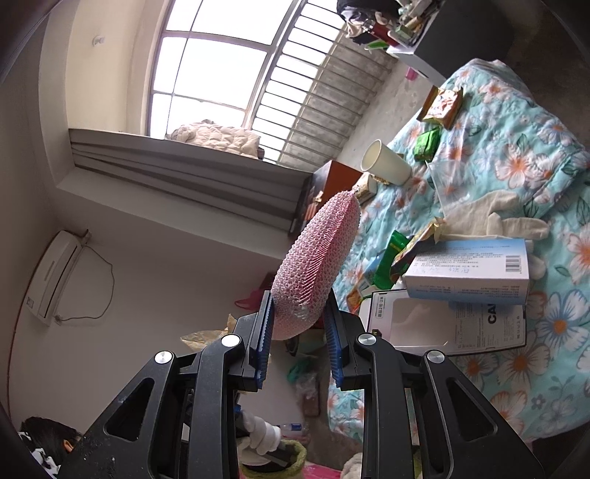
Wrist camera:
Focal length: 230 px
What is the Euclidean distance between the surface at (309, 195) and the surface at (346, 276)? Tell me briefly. Best guess: 3 feet.
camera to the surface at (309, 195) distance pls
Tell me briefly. Depth: 5 feet.
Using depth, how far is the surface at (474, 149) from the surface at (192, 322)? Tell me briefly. Straight line: 6 feet.
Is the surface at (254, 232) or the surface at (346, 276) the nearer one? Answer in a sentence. The surface at (346, 276) is the nearer one.
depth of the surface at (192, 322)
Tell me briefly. Around 5 feet.
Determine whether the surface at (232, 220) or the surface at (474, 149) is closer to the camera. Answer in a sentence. It's the surface at (474, 149).
